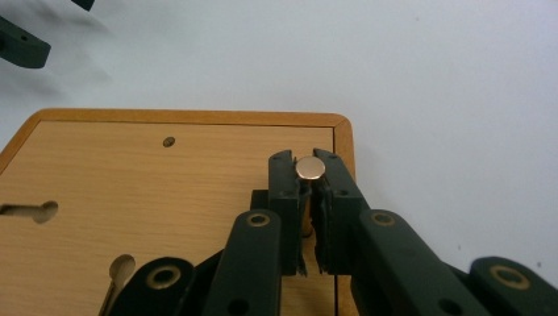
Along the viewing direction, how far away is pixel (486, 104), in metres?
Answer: 0.195
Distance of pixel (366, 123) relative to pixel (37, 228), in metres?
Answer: 0.172
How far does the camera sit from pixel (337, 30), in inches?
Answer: 9.4
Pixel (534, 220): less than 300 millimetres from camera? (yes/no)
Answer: yes
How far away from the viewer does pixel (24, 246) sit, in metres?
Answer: 0.101
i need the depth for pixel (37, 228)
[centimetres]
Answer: 10.5
